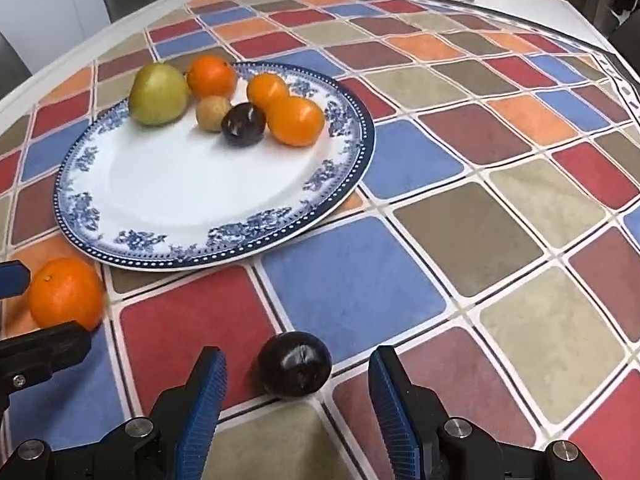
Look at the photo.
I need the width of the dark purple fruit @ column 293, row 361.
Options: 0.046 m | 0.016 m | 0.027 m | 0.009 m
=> 0.027 m
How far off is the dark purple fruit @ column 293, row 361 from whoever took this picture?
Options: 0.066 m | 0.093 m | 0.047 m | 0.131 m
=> 0.131 m
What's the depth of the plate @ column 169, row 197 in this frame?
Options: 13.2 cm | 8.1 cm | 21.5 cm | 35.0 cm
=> 21.5 cm
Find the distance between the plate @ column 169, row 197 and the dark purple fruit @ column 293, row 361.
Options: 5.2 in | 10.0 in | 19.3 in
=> 5.2 in
